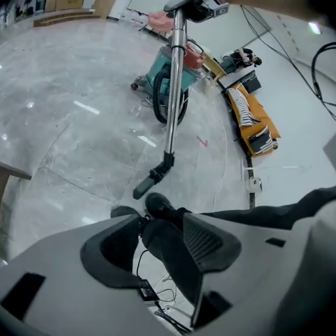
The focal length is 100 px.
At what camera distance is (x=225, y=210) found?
852 millimetres

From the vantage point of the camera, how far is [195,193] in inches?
25.77

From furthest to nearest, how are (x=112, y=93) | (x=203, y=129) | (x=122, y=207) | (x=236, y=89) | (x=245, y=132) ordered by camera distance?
(x=236, y=89) > (x=245, y=132) > (x=203, y=129) > (x=112, y=93) > (x=122, y=207)

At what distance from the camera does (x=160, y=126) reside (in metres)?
0.628

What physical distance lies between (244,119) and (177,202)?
165.2cm

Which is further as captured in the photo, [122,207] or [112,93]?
[112,93]

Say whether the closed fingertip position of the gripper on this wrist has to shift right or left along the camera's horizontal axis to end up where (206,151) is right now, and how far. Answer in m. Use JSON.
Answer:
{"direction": "right", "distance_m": 0.344}

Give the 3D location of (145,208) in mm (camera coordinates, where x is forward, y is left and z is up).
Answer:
(450, 104, -195)

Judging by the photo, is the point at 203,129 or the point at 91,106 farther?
the point at 203,129

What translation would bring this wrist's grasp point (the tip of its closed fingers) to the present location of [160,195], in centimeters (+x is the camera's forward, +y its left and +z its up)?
(38.3, 3.5, -8.9)

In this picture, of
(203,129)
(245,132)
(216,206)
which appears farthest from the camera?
(245,132)

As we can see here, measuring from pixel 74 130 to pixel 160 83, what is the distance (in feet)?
1.524

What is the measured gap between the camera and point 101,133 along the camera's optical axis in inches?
16.04

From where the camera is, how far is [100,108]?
424mm

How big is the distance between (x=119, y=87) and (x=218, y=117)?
135.3 centimetres

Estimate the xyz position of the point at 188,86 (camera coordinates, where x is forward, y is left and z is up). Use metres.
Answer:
(0.563, -0.151, 0.555)

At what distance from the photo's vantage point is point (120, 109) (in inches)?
19.32

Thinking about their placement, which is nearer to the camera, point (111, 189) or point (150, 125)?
point (111, 189)

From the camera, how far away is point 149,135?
56.2 centimetres

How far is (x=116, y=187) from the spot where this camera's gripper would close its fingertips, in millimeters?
364

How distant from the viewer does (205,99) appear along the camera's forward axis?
1240 mm

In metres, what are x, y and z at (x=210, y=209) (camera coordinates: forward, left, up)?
(0.716, -0.337, -0.322)

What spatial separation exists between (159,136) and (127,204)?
0.431 m

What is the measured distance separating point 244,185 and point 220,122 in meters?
0.958

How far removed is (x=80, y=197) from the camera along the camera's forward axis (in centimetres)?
30.2

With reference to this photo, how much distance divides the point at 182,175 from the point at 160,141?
25.6 centimetres

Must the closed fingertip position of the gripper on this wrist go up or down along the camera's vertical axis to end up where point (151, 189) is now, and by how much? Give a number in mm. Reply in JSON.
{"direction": "down", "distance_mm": 55}
